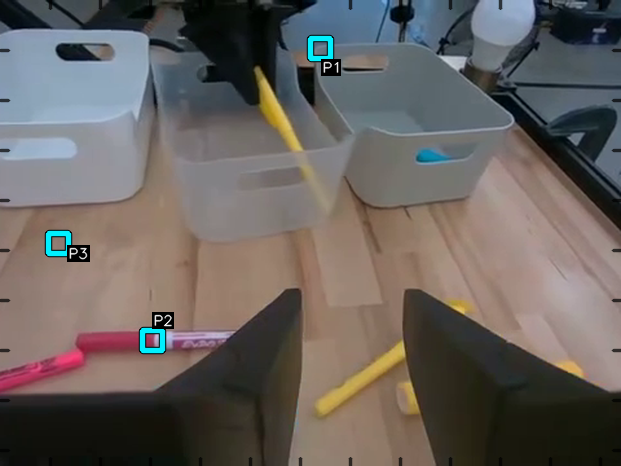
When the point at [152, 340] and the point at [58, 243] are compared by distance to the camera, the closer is the point at [152, 340].
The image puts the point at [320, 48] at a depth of forty-seven centimetres.
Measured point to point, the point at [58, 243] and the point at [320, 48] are thirty-three centimetres apart.
